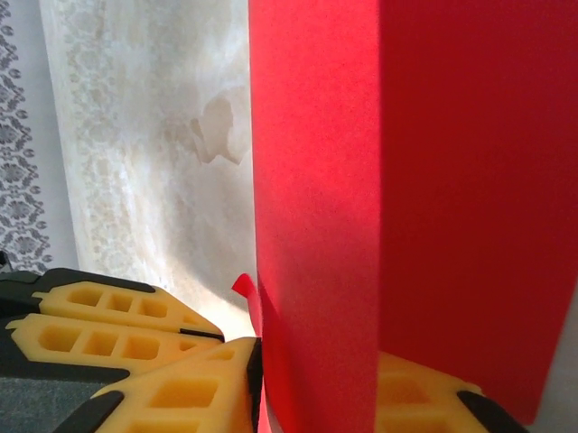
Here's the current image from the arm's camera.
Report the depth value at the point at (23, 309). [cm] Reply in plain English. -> The point at (23, 309) has a depth from the camera of 11.1cm.
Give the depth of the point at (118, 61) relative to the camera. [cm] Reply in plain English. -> From where the picture was taken, the point at (118, 61) is about 24.4cm away.
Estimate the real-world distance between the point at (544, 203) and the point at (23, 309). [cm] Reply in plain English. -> Taking depth into account, the point at (544, 203) and the point at (23, 309) are 14.3cm apart.
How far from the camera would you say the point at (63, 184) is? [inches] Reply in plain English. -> In this image, the depth of the point at (63, 184) is roughly 23.3in.
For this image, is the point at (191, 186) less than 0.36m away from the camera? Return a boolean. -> true
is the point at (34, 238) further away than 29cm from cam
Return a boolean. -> true
